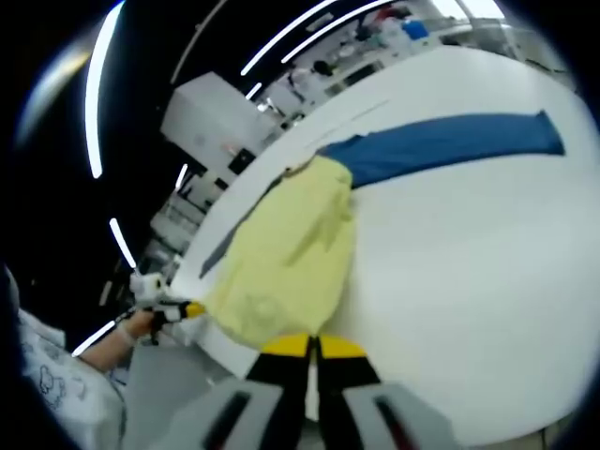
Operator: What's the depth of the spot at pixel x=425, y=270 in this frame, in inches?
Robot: It's about 5.2 in away.
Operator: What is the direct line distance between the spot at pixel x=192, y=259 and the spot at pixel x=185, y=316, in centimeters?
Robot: 76.5 cm or so.
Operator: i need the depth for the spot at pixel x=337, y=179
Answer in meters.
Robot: Around 0.278 m.
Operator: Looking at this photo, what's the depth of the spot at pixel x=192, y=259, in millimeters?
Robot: 985 mm, roughly.
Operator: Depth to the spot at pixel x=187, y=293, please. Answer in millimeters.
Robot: The spot at pixel x=187, y=293 sits about 654 mm away.
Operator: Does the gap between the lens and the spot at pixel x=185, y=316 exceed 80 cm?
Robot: no
